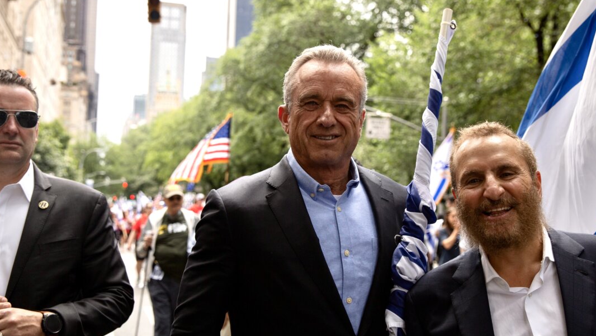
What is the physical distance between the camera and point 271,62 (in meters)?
34.7

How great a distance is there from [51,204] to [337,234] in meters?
1.37

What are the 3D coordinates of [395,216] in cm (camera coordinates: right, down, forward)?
(43, 22, 317)

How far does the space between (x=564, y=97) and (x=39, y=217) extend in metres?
2.74

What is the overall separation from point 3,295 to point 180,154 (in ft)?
158

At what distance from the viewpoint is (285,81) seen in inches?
127

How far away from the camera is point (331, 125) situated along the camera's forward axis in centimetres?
298

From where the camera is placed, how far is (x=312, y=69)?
3065 millimetres

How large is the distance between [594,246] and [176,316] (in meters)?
1.72

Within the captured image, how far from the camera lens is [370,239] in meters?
3.02

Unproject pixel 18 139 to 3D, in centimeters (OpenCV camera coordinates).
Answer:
(-130, -13, 337)

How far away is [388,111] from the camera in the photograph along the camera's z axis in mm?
31656

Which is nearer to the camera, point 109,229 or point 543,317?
point 543,317

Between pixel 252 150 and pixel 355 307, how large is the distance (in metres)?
34.2

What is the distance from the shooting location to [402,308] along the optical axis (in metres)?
2.87

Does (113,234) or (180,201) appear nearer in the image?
(113,234)

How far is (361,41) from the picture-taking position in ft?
116

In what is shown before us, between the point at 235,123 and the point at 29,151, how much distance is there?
111 feet

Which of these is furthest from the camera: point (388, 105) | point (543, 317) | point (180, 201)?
point (388, 105)

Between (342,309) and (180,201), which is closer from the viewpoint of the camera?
(342,309)

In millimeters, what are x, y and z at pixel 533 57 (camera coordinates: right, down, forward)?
(6626, -3122, 19907)

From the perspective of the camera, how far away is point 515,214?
2.78 metres

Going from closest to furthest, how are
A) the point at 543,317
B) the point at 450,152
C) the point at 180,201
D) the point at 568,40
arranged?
the point at 543,317
the point at 450,152
the point at 568,40
the point at 180,201
